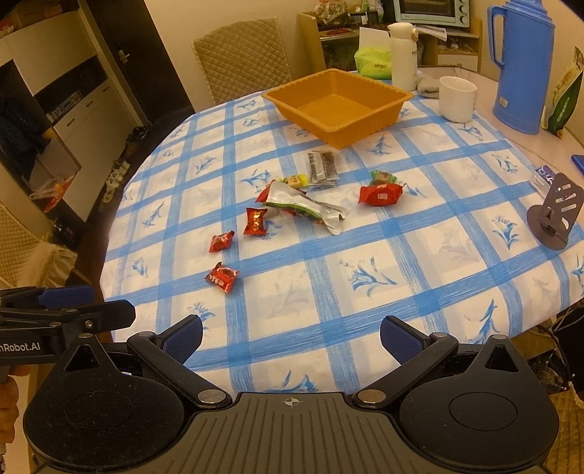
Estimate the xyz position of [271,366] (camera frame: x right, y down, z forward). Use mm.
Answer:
(-23, 129, 290)

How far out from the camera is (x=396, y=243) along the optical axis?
1.123 feet

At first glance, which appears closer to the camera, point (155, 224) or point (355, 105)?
point (155, 224)

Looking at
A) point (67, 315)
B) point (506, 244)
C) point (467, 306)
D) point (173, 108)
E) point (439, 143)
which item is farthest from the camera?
point (173, 108)

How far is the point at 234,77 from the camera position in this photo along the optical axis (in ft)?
3.82

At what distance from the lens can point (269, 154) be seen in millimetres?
517

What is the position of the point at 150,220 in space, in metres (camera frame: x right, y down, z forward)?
(-0.282, -0.062, 0.491)

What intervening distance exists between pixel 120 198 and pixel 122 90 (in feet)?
5.09

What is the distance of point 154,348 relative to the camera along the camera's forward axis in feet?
0.26

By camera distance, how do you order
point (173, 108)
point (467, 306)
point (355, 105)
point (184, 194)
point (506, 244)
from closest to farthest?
point (467, 306), point (506, 244), point (184, 194), point (355, 105), point (173, 108)

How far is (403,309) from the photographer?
29.0 cm

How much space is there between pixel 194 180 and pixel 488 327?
1.858 ft

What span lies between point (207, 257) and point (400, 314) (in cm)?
28.3

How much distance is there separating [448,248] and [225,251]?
1.038 feet

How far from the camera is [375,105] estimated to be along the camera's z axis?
527 millimetres

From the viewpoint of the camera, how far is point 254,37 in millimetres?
1023

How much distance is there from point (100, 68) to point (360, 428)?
143.30 inches

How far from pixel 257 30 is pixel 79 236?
2129 mm

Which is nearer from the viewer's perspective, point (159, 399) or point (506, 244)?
point (159, 399)

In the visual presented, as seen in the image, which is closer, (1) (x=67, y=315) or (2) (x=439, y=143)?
(1) (x=67, y=315)

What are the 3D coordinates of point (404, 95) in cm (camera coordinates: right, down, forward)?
(22.4, -31.1, 44.5)

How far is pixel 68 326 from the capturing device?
4.55 inches

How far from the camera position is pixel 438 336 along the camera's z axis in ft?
0.28
